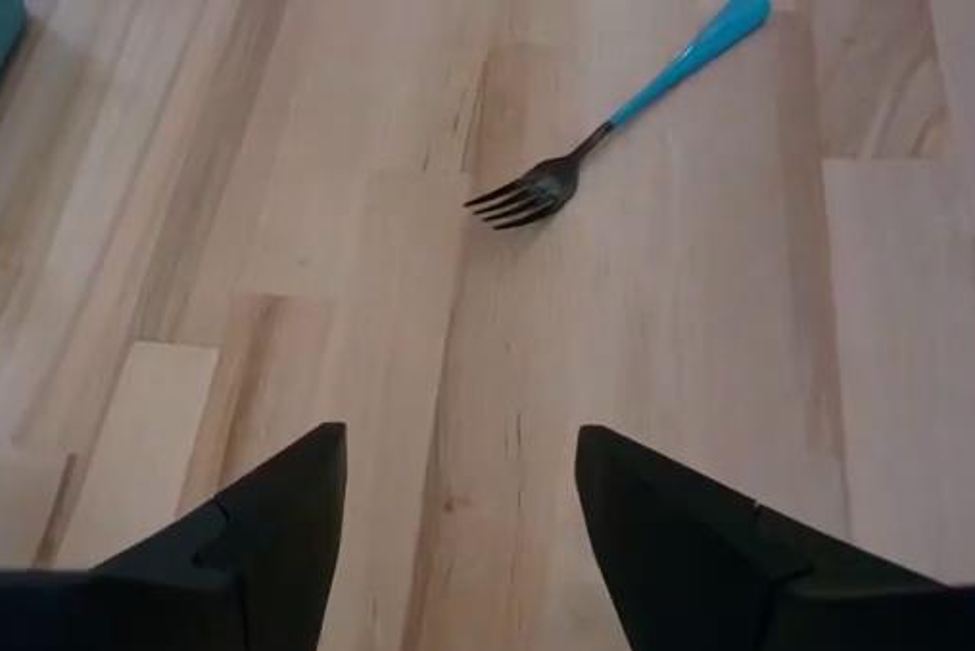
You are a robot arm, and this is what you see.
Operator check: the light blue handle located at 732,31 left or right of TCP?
right
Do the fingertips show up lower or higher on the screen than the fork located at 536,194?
lower
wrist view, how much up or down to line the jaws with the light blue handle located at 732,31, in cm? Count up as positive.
+9.5
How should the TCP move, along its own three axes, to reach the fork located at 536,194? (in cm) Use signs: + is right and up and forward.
[+4.0, +2.9, +16.7]
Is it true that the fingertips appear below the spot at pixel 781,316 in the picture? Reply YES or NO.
YES
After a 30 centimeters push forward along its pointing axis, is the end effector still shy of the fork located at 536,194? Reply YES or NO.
NO
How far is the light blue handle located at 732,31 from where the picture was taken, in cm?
27.1
